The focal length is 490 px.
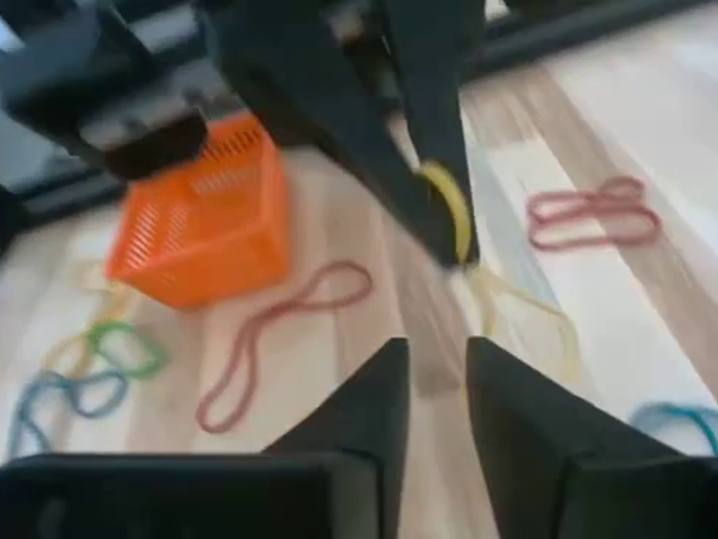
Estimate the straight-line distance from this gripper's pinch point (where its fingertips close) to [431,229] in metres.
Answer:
0.03

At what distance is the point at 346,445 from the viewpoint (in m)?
0.06

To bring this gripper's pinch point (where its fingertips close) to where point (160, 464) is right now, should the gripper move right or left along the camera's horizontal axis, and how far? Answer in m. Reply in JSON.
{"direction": "left", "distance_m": 0.033}

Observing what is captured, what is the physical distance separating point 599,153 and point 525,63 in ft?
0.48

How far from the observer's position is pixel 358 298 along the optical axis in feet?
1.03

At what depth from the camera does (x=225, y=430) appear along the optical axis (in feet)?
0.92

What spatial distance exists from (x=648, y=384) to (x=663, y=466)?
0.703 feet

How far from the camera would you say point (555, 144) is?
1.141 feet

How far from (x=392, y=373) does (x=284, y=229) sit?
0.29m

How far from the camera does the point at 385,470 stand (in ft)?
0.20

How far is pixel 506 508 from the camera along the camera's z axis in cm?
7.9

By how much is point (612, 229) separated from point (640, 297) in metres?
0.05

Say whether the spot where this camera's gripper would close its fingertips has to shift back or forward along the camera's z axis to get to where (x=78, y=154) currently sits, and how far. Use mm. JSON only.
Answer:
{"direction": "forward", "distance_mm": 40}

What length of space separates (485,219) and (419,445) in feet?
0.52

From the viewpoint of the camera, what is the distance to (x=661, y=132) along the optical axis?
322 mm

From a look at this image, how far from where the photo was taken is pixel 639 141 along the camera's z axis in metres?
0.32

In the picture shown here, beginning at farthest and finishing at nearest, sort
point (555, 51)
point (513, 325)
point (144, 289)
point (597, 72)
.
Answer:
1. point (555, 51)
2. point (597, 72)
3. point (144, 289)
4. point (513, 325)

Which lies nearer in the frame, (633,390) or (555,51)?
(633,390)

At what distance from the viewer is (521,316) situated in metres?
0.27

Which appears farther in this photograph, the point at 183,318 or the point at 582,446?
the point at 183,318

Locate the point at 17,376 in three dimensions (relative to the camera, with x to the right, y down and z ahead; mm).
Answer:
(-248, 78, 368)

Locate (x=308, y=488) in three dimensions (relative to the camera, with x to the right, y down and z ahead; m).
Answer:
(-0.004, 0.016, 0.036)

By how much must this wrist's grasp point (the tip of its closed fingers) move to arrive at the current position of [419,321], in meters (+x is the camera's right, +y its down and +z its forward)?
(0.018, 0.011, 0.178)

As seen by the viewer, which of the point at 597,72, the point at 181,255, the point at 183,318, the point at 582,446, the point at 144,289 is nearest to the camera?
the point at 582,446

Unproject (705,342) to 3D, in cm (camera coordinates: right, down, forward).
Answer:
(16.9, 3.5, 22.3)

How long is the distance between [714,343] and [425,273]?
0.16m

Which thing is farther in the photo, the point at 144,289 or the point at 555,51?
the point at 555,51
